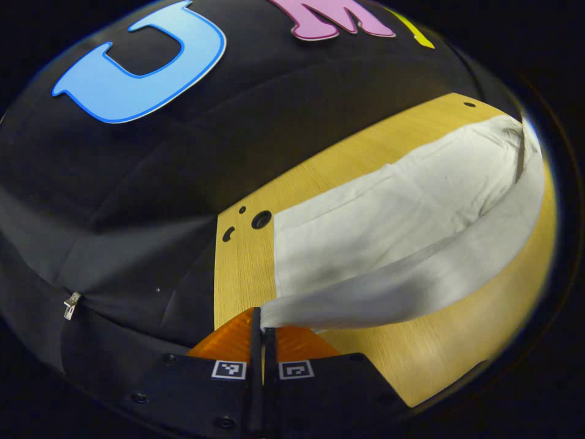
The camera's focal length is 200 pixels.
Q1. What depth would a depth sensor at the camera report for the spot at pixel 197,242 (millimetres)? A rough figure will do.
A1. Roughly 508 millimetres from the viewpoint.

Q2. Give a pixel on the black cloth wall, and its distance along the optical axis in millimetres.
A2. 106,201, 286 millimetres

